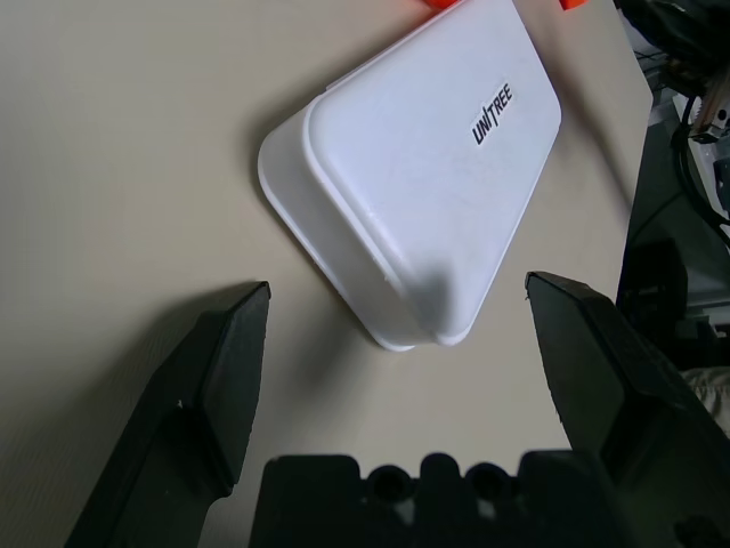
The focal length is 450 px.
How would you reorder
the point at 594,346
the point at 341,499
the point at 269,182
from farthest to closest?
the point at 269,182, the point at 594,346, the point at 341,499

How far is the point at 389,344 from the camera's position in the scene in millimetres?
155

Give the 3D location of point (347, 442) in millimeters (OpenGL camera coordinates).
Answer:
(-6, -51, -137)

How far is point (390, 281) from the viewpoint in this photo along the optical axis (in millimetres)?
139

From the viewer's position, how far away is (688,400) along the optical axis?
2.83 inches

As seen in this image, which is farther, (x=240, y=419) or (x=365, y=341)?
(x=365, y=341)

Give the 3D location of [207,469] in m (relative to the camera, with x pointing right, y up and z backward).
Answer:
(-0.030, -0.036, -0.084)

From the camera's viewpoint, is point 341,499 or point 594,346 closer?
point 341,499

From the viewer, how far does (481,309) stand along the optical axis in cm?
20.5

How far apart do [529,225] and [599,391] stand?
7.69 inches

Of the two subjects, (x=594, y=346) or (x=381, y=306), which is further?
(x=381, y=306)

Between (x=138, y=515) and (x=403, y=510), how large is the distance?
38 millimetres

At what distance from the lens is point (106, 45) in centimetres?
10.9

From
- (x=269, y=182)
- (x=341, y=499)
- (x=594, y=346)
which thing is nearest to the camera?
(x=341, y=499)

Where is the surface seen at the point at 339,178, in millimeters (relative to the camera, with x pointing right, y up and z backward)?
(-7, 27, -126)

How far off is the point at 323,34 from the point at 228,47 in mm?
47

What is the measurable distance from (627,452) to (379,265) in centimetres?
7.9

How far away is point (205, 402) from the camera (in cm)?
7.8

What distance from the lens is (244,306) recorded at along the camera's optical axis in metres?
0.105

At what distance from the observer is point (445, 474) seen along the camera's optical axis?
0.065 m

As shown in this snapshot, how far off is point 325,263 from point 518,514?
0.098 metres

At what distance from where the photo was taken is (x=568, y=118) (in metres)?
0.369

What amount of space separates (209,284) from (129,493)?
6.3 cm
